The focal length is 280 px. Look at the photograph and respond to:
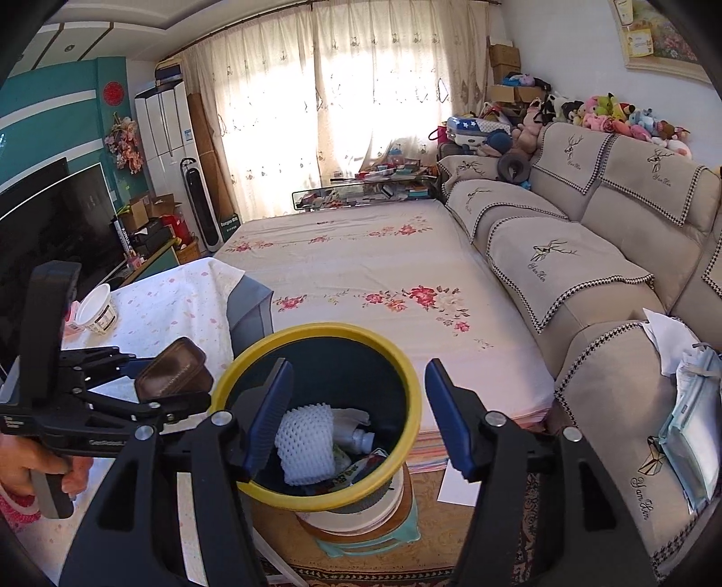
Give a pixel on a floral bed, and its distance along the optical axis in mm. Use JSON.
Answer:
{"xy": [362, 271], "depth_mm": 1407}

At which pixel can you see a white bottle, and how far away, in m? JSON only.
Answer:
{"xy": [355, 435], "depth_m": 0.425}

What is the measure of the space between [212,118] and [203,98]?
0.908 ft

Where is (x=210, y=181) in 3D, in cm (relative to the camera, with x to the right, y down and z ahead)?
(-145.4, -112.8, 229.7)

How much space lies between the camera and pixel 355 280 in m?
1.342

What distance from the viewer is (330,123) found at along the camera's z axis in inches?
89.67

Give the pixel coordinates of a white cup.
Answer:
(96, 311)

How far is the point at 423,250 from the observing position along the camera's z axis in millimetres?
1503

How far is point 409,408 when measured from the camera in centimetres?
24.8

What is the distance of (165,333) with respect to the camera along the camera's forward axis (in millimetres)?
301

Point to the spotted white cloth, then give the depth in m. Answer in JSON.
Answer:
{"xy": [181, 299], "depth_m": 0.360}

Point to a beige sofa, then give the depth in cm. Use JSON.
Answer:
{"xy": [587, 252], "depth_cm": 74.1}

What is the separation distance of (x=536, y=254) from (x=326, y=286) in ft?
3.079

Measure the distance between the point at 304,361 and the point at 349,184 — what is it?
2.260m

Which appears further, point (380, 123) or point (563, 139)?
point (380, 123)

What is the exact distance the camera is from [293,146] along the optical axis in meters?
2.393

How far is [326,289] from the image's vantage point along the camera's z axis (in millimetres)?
1306

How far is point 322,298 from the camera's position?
1.254 m

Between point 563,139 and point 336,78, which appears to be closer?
point 563,139

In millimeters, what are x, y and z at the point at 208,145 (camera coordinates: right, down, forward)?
(-1536, -1540, 2245)

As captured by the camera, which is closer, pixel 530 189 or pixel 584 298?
pixel 584 298

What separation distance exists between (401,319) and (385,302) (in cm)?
13.6
